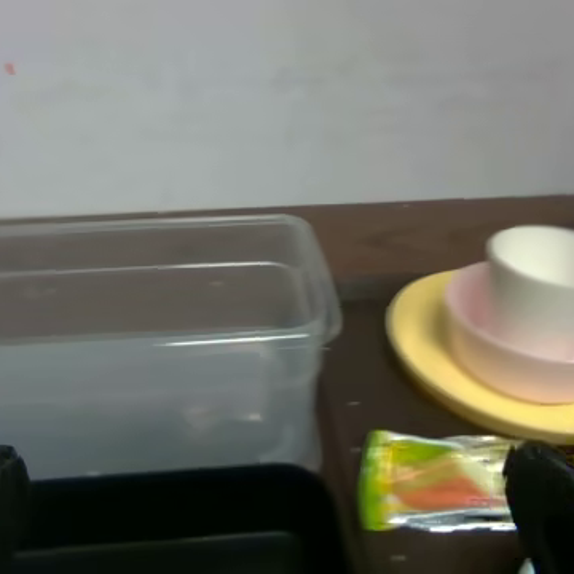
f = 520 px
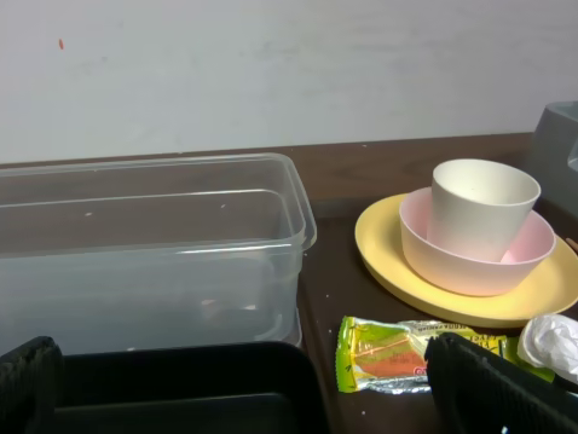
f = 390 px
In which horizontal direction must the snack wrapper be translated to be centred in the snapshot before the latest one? Left
